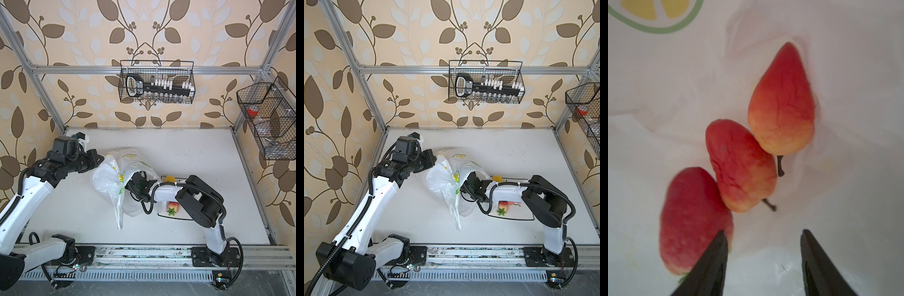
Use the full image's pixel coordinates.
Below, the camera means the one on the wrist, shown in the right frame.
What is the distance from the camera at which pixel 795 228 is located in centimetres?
14.5

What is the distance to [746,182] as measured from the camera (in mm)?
120

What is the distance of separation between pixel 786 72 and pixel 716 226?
0.117m

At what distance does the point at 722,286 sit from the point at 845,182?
98 mm

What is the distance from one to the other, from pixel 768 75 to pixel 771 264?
158 millimetres

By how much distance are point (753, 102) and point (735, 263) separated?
0.564 ft

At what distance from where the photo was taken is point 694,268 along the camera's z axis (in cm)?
6.8

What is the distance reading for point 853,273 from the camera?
111mm

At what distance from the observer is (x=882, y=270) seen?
100 mm

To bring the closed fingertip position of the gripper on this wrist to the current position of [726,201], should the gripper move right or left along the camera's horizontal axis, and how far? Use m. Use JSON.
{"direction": "left", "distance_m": 0.025}

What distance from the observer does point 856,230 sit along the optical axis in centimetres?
11.1

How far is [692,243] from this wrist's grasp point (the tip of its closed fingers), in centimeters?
5.6

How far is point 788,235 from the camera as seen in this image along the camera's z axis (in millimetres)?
149

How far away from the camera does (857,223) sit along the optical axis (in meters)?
0.111

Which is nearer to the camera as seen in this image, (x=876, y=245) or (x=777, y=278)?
(x=876, y=245)

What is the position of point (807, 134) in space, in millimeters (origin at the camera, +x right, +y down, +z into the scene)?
(36, -9, 112)

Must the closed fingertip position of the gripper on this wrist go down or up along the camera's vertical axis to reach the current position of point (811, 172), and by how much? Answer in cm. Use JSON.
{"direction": "up", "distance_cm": 2.9}

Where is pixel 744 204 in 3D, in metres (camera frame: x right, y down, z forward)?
(-0.008, 0.040, 0.125)

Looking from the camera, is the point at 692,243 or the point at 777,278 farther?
the point at 777,278

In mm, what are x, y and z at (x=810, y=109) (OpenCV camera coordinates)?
(38, -25, 113)

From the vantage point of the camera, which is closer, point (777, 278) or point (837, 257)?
point (837, 257)

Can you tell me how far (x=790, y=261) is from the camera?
14.6 cm

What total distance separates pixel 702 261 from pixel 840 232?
0.316ft

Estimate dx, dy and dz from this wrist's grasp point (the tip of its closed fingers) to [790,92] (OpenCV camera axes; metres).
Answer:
(0.020, -0.083, 0.014)

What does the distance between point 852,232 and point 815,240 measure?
0.163 ft
